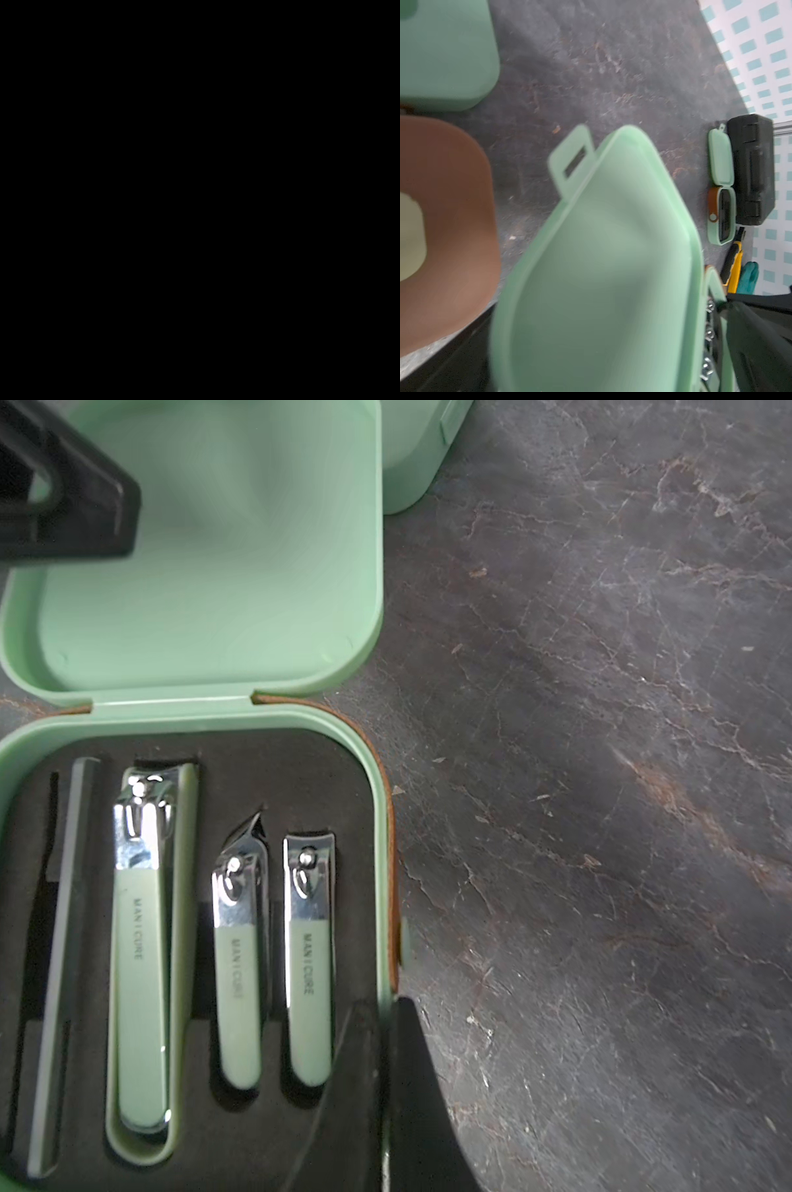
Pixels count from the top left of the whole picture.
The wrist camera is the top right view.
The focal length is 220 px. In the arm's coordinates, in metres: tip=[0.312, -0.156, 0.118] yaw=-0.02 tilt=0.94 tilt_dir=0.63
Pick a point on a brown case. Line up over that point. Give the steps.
Brown case: at (403, 153)
Spot straight below the gripper: (515, 266)
Error right in the picture ≈ -0.064 m
Error up in the picture ≈ 0.067 m
Picture right, in the arm's axes = (cos(yaw), sin(yaw)) = (cos(-0.02), sin(-0.02)) = (1.000, -0.020)
Picture up, in the arm's axes = (-sin(yaw), cos(yaw)) = (0.020, 1.000)
Move = error right * picture right + error up * picture up = -0.064 * (1.000, -0.020) + 0.067 * (0.020, 1.000) = (-0.063, 0.068) m
Target = tip + move = (0.312, -0.156) + (-0.063, 0.068) = (0.249, -0.088) m
Distance to move = sqrt((-0.063)^2 + 0.068^2) = 0.093 m
Lined up to begin with (within 0.02 m)? 0.093 >= 0.02, so no
